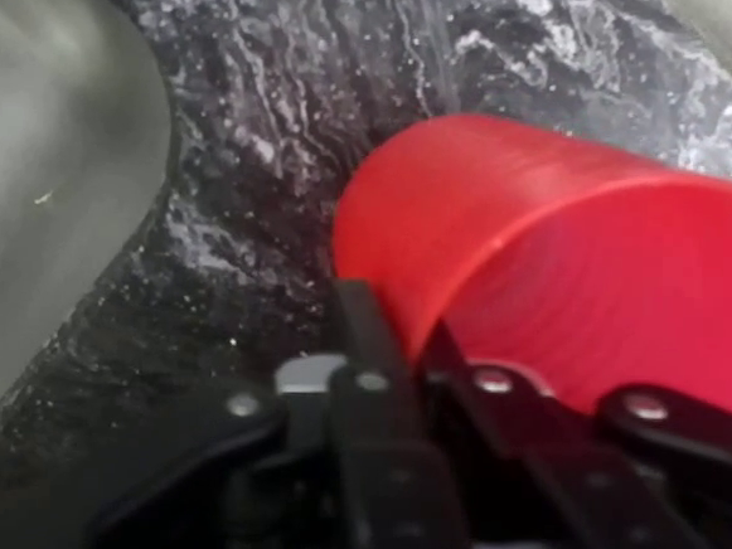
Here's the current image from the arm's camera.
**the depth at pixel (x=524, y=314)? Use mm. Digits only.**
216

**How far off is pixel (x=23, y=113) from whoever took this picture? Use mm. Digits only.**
320

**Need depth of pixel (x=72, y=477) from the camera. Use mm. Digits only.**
102

